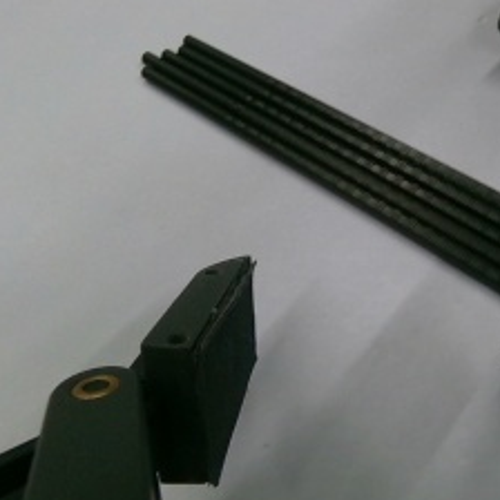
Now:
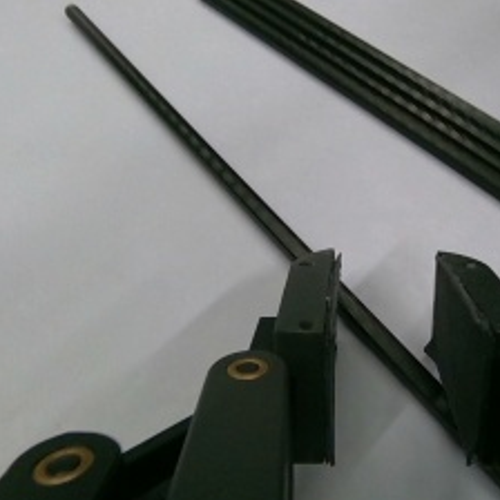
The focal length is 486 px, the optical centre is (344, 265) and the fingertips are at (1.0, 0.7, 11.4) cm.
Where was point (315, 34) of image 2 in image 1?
[261, 93]
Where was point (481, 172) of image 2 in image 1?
[432, 222]
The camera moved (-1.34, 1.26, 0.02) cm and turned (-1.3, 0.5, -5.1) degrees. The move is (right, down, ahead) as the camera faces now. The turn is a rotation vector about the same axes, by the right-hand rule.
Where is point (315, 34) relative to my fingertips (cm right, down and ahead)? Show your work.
Same point in image 1: (261, 93)
Lens distortion: small
With the camera's turn undone = (261, 93) rotated by (1.3, -0.5, 5.1) degrees = (272, 73)
Parallax in x = 272 - 315 = -43 px
Pixels from centre = 272 - 344 = -72 px
Depth = (focal length * move right - pixels from centre * move ahead) / parallax = (486 * (-1.34) - (-72) * 0.02) / (-43) = (-651.24 - (-1.44)) / (-43) = -649.8 / (-43) = 15.1 cm
Right of the camera = (x - centre x) * depth / focal length = (315 - 344) * 15.1 / 486 = -0.9 cm
Down from the camera = (y - centre y) * depth / focal length = (34 - 265) * 15.1 / 486 = -7.2 cm
From the fingertips = (right, down, depth) - fingertips = (-0.9, -7.2, 15.1) - (1.0, 0.7, 11.4) = (-1.9, -7.9, 3.7) cm
Between the fingers? no
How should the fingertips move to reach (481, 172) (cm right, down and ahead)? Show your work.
Same point in image 1: (432, 222)
Lens distortion: small
With the camera's turn undone = (432, 222) rotated by (1.3, -0.5, 5.1) degrees = (432, 219)
Parallax in x = 432 - 481 = -49 px
Pixels from centre = 432 - 344 = 88 px
Depth = (focal length * move right - pixels from centre * move ahead) / parallax = (486 * (-1.34) - 88 * 0.02) / (-49) = (-651.24 - 1.76) / (-49) = -653 / (-49) = 13.3 cm
Right of the camera = (x - centre x) * depth / focal length = (481 - 344) * 13.3 / 486 = 3.7 cm
Down from the camera = (y - centre y) * depth / focal length = (172 - 265) * 13.3 / 486 = -2.5 cm
From the fingertips = (right, down, depth) - fingertips = (3.7, -2.5, 13.3) - (1.0, 0.7, 11.4) = (2.7, -3.2, 1.9) cm
Between the fingers? no
